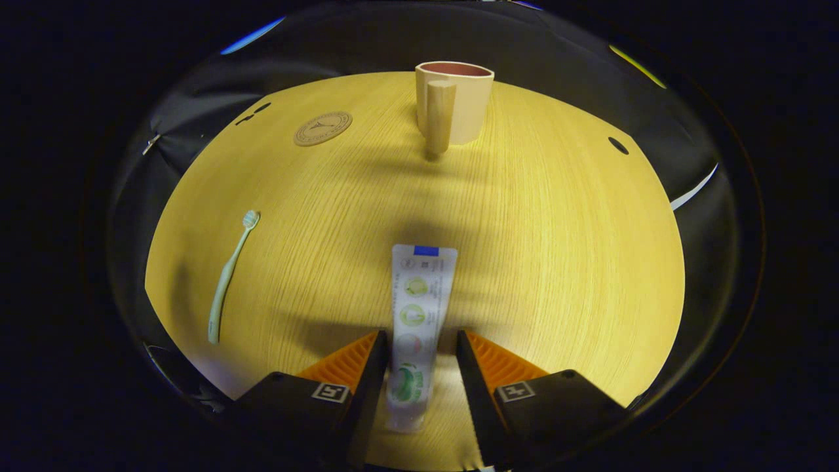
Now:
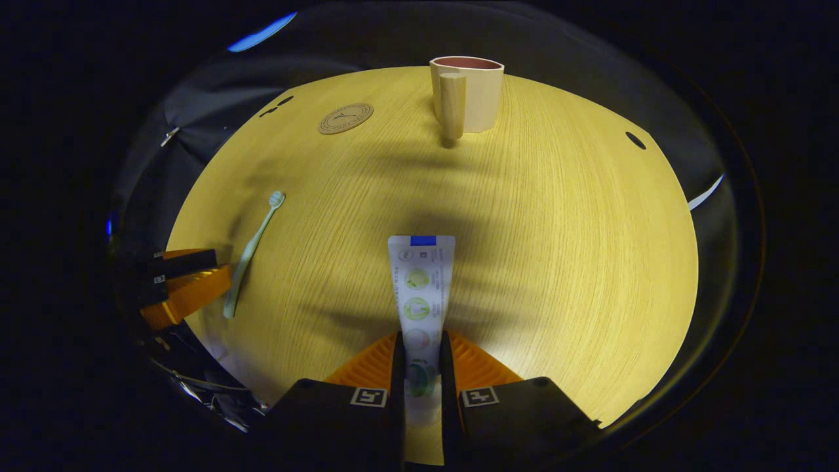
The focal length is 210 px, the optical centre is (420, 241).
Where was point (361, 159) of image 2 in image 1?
[342, 170]
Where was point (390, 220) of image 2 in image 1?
[377, 232]
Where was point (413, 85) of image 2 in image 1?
[394, 92]
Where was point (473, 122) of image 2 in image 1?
[459, 133]
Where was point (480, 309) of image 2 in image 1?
[475, 316]
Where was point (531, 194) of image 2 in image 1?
[518, 202]
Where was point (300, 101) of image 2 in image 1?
[277, 109]
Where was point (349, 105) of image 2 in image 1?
[327, 114]
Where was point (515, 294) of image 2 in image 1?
[510, 304]
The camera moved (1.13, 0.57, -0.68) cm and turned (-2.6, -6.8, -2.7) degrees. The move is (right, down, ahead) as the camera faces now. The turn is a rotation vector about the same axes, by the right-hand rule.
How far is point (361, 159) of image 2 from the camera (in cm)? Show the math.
Match in image 1: (342, 170)
Lens distortion: too large to triangulate
Depth ≈ 21.3 cm
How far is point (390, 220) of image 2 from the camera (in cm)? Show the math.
Match in image 1: (377, 232)
Lens distortion: small
With the camera's turn undone = (377, 232) rotated by (2.6, 6.8, 2.7) degrees = (403, 221)
Disparity in x = 403 − 390 = 13 px
Pixels from centre = 403 − 420 = -17 px
Depth = (focal length × move right − pixels from centre × move ahead) / disparity = (210 × 1.13 − (-17) × (-0.68)) / 13 = (237.3 − 11.56) / 13 = 225.74 / 13 = 17.4 cm
